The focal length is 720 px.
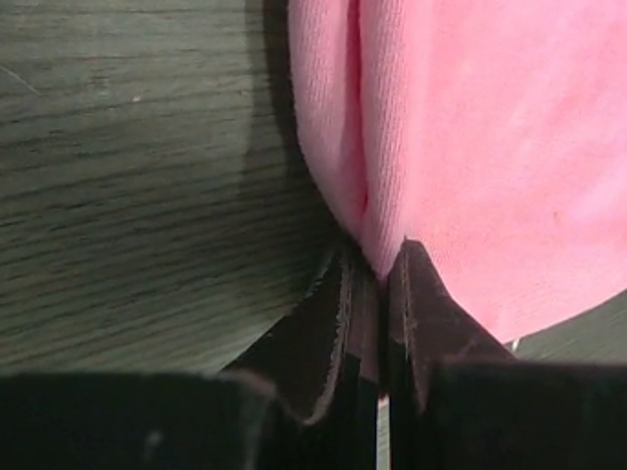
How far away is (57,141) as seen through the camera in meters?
0.106

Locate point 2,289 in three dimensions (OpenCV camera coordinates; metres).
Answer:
(-0.045, 0.008, 0.110)

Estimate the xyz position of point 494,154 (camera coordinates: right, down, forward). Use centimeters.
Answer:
(3.9, -1.7, 15.2)

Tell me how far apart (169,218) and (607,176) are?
11.6 cm

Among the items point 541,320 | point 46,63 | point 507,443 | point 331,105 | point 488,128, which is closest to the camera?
point 507,443

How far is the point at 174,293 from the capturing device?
130mm

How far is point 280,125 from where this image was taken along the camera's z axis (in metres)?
0.130

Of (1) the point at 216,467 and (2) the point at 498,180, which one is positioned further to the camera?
(2) the point at 498,180

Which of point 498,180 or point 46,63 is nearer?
point 46,63

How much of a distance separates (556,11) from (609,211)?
0.204ft

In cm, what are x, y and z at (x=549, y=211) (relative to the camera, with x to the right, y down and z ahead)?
(5.7, -0.6, 17.0)

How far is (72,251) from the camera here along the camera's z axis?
11.5 cm

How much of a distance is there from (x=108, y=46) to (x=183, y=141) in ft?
0.067

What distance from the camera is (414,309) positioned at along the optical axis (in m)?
0.099

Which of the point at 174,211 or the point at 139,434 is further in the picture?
the point at 174,211

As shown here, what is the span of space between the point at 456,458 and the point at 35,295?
3.69 inches

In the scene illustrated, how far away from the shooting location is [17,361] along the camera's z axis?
4.59 inches

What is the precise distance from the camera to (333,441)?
0.152 feet

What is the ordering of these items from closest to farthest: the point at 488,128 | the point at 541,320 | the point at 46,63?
1. the point at 46,63
2. the point at 488,128
3. the point at 541,320

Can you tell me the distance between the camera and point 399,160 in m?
0.127

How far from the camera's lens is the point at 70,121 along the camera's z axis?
0.106 meters

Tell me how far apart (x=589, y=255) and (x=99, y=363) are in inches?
4.90
